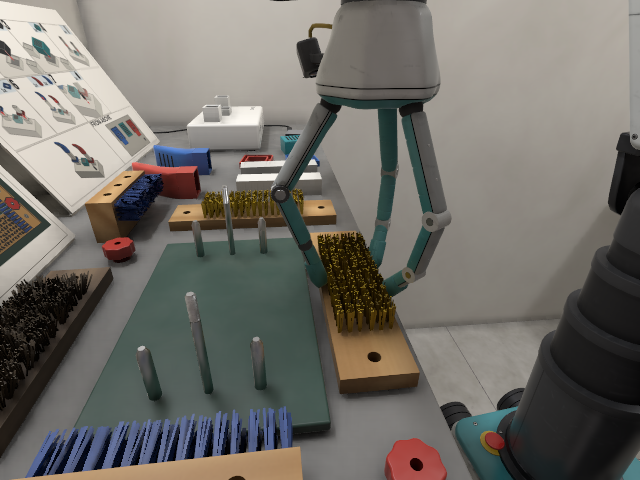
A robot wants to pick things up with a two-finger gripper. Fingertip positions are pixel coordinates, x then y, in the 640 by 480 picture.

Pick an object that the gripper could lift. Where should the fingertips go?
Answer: [[93, 262], [146, 249]]

